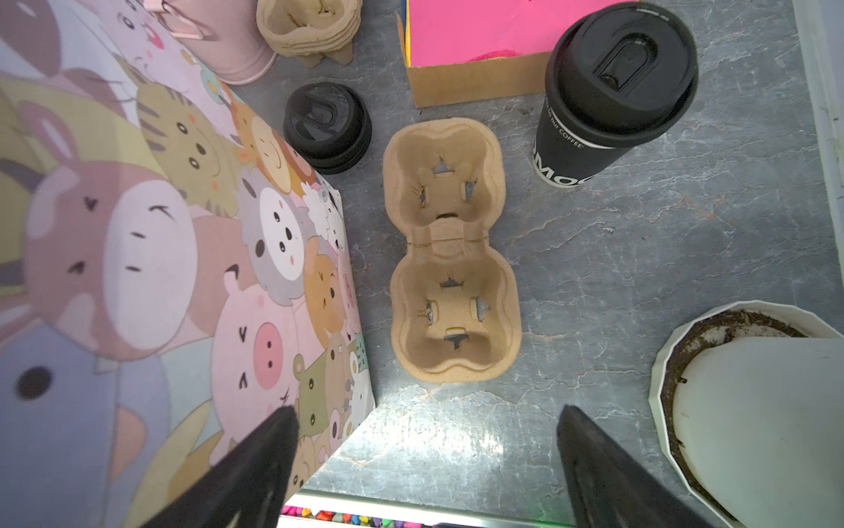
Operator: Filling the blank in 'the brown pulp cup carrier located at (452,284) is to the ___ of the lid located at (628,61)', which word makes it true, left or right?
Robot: left
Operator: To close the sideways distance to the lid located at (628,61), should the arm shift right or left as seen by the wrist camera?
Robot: right
